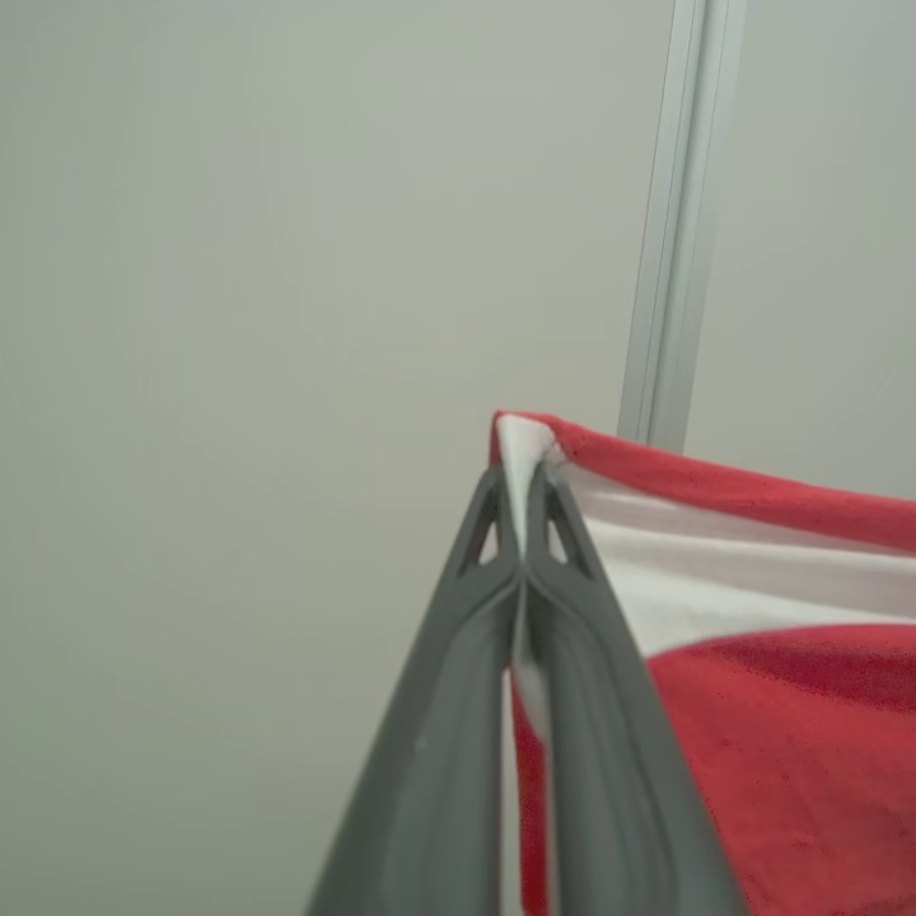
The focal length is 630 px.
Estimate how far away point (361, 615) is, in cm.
47.6
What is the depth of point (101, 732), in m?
0.423
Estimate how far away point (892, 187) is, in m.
0.612
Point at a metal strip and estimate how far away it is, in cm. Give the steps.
Position in the image: (705, 36)
Edge pixels: (646, 216), (712, 225)
Span in the image = sqrt((712 - 646)^2 + (225 - 216)^2) = 67 px
Physical span ≈ 6.2 cm
Depth = focal length * physical span / span in the image = 630 * 6.2 / 67 = 58.3 cm
